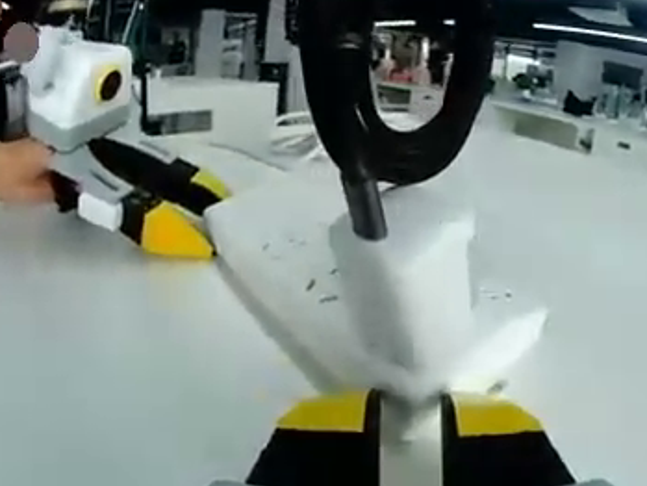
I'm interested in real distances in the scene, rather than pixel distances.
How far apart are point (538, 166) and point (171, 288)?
0.584 meters

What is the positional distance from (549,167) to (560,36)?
4.533 m

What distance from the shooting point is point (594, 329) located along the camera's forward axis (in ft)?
0.603

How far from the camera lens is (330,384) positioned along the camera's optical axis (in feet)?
0.521

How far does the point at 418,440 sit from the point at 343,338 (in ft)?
0.162

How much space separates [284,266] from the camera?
0.200 metres

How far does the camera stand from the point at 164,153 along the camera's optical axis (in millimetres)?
300

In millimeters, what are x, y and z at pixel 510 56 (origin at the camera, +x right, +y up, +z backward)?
(2193, 2298, -3982)

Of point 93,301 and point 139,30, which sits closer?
point 93,301

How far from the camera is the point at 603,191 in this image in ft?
1.474

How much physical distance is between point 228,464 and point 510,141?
828 mm

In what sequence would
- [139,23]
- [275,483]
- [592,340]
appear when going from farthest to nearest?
1. [139,23]
2. [592,340]
3. [275,483]

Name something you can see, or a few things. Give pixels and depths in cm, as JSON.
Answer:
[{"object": "strip", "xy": [310, 284], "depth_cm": 18.4}, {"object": "charger", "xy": [405, 290], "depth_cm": 11.0}]

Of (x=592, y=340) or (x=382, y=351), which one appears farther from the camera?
(x=592, y=340)

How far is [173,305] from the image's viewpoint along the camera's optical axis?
205 mm

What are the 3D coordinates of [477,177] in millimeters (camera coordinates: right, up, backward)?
(196, 85, -470)

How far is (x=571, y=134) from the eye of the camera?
7.030ft

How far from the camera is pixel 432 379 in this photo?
12.4cm
